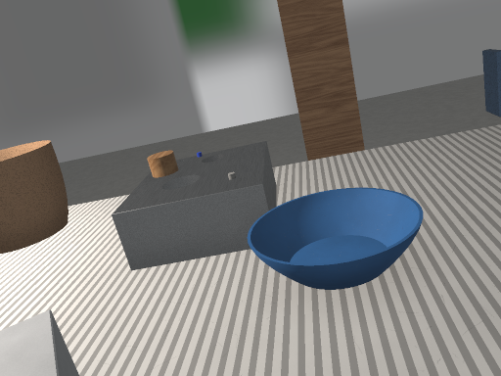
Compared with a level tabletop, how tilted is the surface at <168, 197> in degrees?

0

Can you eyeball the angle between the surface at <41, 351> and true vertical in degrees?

90

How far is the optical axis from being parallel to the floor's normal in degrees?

72

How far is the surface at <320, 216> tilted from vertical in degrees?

38

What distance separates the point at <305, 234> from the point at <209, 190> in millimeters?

114

